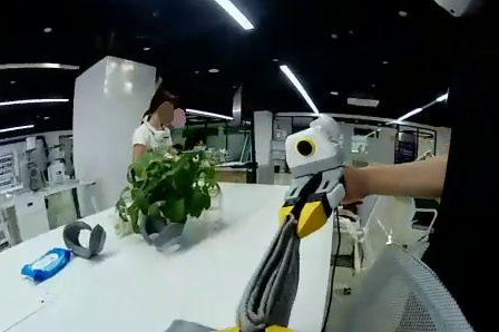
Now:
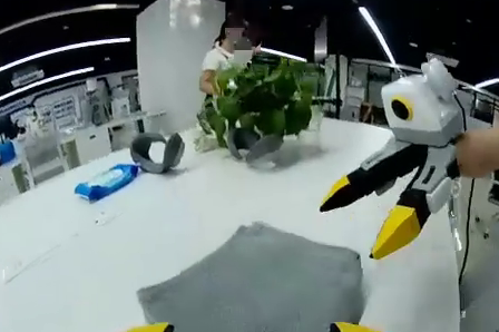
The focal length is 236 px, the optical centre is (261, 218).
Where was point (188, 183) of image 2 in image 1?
[112, 267]
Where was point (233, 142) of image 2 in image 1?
[145, 228]
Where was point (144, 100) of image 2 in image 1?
[78, 167]
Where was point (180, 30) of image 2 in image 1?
[114, 97]
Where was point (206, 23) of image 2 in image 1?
[138, 91]
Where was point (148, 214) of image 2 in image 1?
[81, 297]
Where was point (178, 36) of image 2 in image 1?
[111, 103]
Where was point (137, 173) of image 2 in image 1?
[70, 257]
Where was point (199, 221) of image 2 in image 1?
[117, 303]
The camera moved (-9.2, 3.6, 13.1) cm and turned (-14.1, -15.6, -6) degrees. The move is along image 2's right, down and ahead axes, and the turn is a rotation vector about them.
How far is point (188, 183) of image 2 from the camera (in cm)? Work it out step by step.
Same point in image 1: (112, 267)
Lens distortion: too large to triangulate
Estimated depth: about 52.3 cm
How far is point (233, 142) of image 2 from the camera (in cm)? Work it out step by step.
Same point in image 1: (145, 228)
Lens distortion: too large to triangulate
Estimated depth: about 64.5 cm
